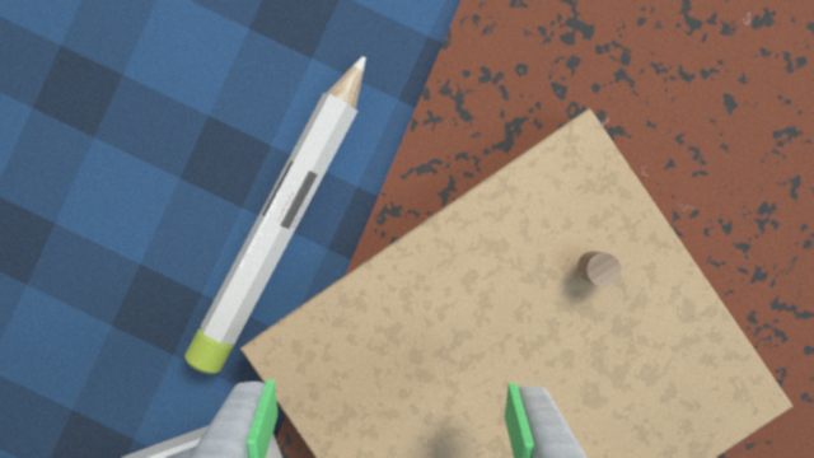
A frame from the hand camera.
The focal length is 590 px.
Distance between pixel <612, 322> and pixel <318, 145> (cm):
9
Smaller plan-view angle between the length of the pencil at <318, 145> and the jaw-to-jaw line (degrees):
63
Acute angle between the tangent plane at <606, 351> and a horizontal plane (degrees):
0
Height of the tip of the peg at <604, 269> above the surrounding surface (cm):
1
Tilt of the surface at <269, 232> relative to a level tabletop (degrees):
1
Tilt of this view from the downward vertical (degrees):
2
